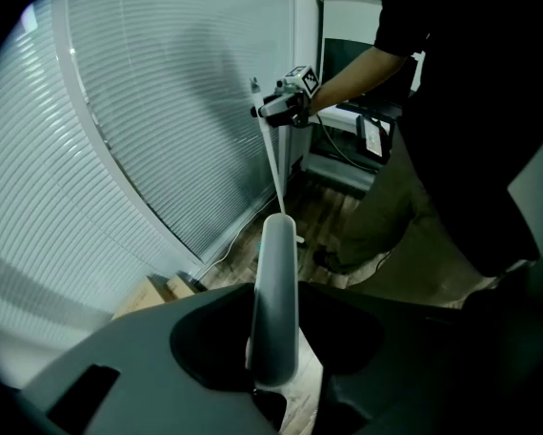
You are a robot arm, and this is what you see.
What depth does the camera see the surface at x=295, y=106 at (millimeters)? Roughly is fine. about 318 millimetres
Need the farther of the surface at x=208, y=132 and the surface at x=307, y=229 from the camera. the surface at x=307, y=229
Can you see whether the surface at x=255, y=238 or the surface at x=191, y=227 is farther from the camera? the surface at x=255, y=238
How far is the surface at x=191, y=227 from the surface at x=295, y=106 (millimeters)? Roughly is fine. about 660 millimetres
